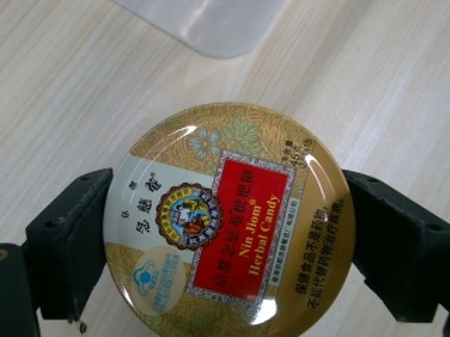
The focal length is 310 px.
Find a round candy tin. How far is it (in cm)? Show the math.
Position in the image: (228, 221)
Edges: (104, 219), (353, 219)
Size in the image = 353 - 104 = 249 px
Actual size ≈ 6.7 cm
Distance = focal length × actual size / size in the image = 310 × 6.7 / 249 = 8.3 cm
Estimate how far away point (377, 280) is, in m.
0.080
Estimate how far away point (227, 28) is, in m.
0.188
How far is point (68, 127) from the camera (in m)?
0.176
